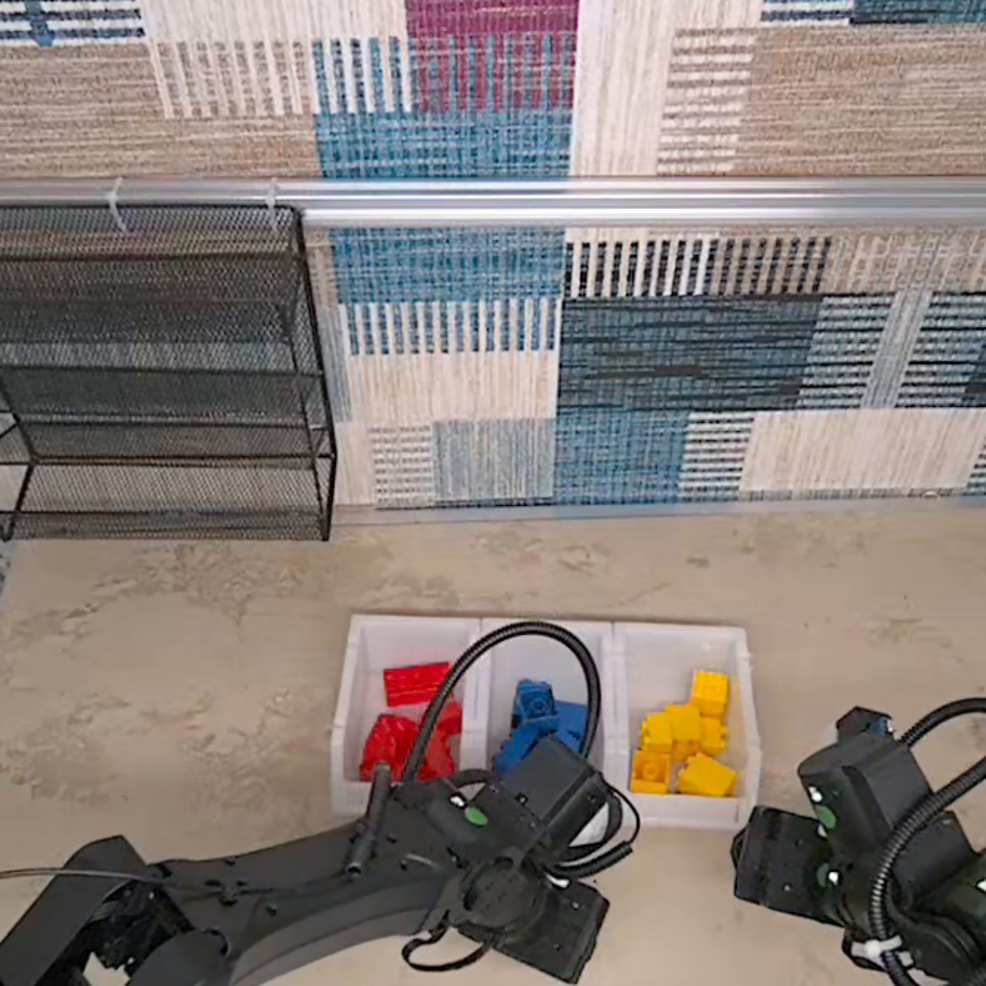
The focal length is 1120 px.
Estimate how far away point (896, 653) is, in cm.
111.2
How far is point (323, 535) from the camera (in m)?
1.096
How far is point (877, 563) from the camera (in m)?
1.192
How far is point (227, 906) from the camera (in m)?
0.509
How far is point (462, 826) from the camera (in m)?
0.648
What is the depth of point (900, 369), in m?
1.142
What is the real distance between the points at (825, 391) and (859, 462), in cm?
10.8
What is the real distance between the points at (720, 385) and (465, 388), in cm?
26.1
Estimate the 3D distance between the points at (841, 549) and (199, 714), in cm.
68.3
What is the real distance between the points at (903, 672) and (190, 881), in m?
0.824
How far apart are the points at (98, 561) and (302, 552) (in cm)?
22.0
